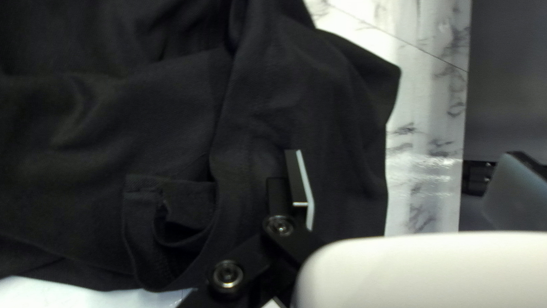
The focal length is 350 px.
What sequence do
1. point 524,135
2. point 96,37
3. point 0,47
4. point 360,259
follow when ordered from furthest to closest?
point 524,135, point 96,37, point 0,47, point 360,259

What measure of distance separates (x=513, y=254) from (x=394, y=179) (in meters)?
0.336

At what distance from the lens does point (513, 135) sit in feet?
1.714

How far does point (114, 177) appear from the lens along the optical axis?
6.68 inches

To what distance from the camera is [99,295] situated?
0.186m

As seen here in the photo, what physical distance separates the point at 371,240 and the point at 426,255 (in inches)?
0.45

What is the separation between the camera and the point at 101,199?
6.55 inches

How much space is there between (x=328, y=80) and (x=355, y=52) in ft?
0.238

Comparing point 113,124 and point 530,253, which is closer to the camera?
point 530,253

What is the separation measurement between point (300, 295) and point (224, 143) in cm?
12.2

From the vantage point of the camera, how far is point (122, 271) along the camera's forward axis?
178 mm

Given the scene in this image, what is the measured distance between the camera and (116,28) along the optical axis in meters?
0.170

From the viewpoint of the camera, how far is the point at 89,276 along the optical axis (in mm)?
176

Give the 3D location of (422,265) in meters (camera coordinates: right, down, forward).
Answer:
(0.031, 0.023, 0.075)

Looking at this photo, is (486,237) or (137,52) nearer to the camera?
(486,237)

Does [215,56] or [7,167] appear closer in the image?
[7,167]

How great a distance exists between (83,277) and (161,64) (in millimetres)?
118

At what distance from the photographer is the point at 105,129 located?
16.2 cm

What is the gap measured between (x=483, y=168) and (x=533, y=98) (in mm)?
114

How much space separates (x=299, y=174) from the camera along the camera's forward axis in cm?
12.7

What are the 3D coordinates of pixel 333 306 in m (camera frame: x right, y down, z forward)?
(0.011, 0.029, 0.068)

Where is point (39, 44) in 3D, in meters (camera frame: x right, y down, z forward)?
(-0.103, -0.048, 0.147)

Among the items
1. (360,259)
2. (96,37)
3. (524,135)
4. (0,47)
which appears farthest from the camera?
(524,135)
